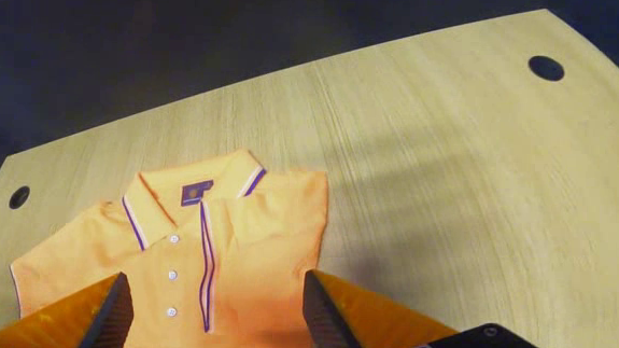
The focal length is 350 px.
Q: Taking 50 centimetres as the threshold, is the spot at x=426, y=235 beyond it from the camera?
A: no
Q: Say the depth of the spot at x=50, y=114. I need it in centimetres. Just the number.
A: 44.7
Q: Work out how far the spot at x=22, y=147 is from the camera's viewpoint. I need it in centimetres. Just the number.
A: 49.4
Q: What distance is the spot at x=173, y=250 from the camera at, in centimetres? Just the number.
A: 32.1
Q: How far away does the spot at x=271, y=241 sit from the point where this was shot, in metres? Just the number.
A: 0.294
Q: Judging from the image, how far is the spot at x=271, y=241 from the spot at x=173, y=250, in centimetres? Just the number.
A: 10.7
